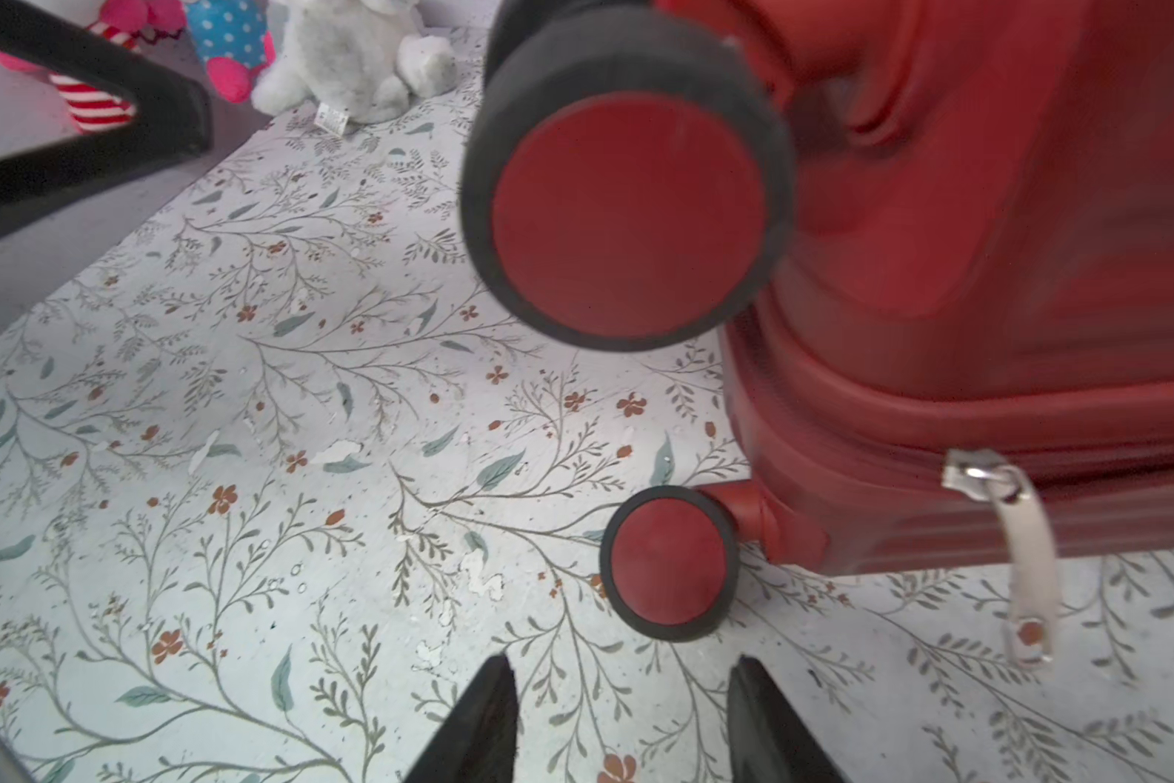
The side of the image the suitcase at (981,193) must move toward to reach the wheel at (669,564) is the left.
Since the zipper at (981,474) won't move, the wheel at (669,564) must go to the right in the image to meet it.
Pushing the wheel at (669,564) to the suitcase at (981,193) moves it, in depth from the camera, closer
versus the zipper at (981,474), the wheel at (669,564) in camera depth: farther
